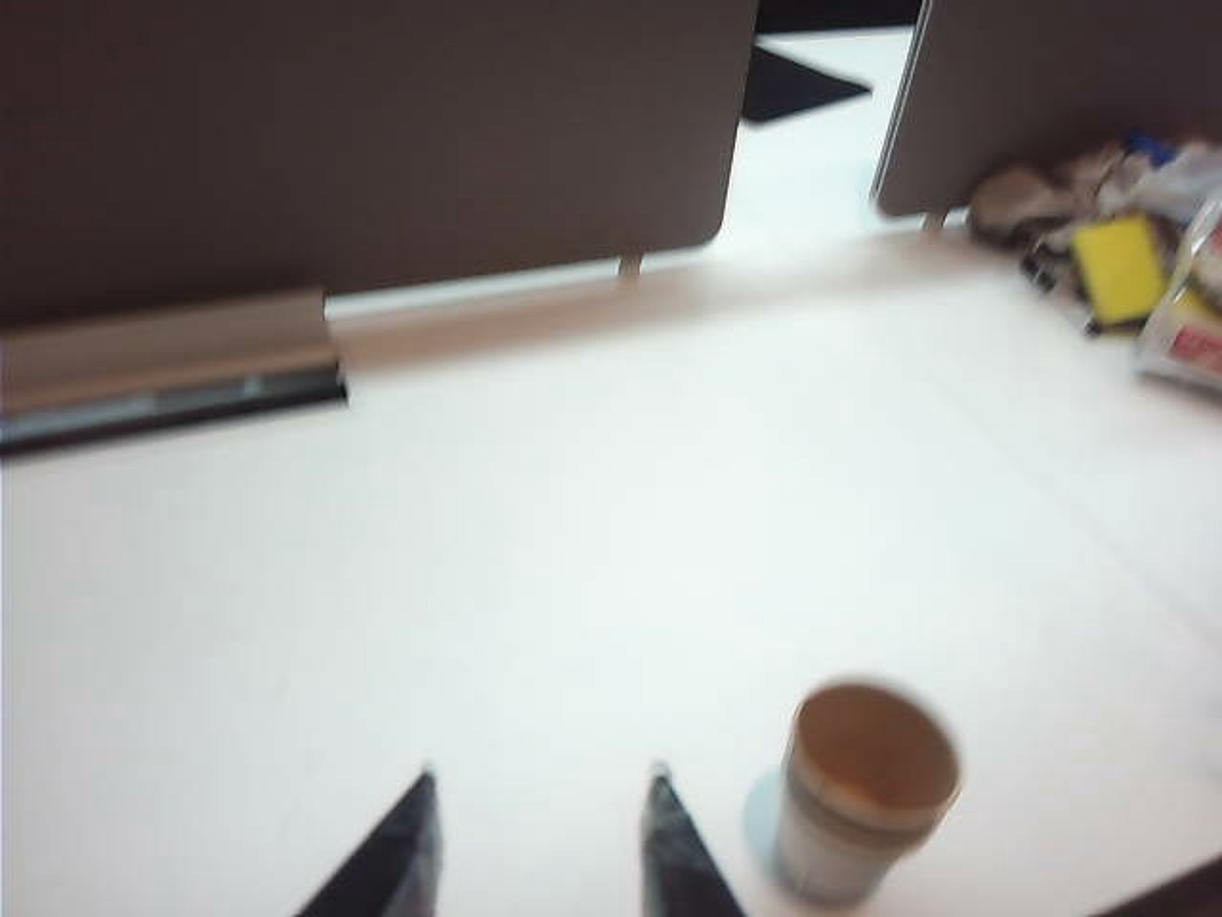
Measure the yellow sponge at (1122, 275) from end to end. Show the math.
True size: about 10.6 cm
Edges: (1107, 223), (1136, 320)
Size in the image = sqrt((1136 - 1107)^2 + (320 - 223)^2) = 101 px
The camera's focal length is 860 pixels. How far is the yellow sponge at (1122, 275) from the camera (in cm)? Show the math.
Depth = focal length * true size / size in the image = 860 * 10.6 / 101 = 90.3 cm
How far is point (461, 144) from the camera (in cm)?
76.6
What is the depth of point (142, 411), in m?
0.723
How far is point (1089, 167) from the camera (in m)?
1.008
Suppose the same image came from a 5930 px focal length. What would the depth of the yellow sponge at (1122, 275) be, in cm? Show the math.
Depth = focal length * true size / size in the image = 5930 * 10.6 / 101 = 622.4 cm
